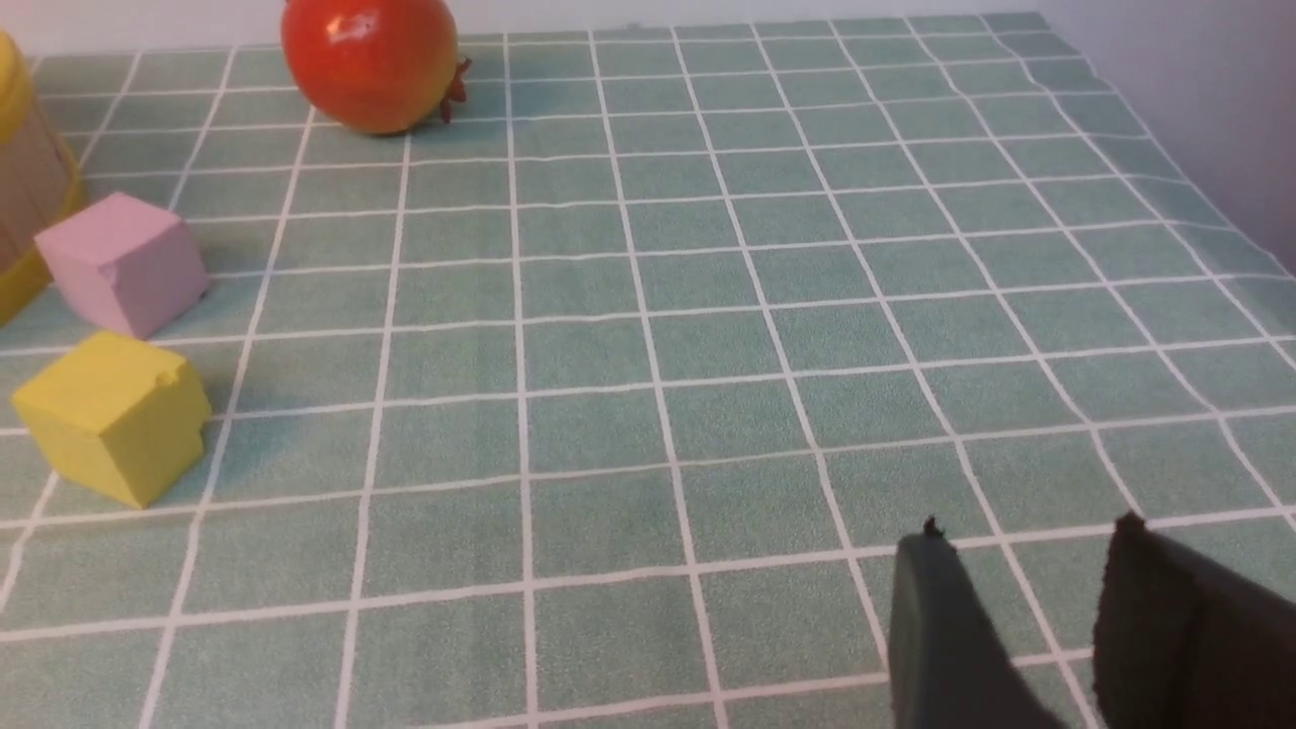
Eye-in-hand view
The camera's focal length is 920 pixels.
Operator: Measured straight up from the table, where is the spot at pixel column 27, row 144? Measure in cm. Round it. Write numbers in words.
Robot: five centimetres
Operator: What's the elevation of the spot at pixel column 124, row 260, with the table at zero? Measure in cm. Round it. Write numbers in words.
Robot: three centimetres
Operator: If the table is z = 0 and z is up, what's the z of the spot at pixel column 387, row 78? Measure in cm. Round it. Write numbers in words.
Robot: four centimetres
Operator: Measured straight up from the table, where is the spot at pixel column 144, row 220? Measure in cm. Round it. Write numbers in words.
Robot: three centimetres
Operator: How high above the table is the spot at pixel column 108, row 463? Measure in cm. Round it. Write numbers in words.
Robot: two centimetres
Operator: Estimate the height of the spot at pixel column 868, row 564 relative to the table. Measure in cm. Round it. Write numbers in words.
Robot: zero centimetres
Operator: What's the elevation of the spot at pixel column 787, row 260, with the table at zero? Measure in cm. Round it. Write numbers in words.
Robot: zero centimetres
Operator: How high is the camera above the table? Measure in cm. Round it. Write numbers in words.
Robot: twenty-three centimetres
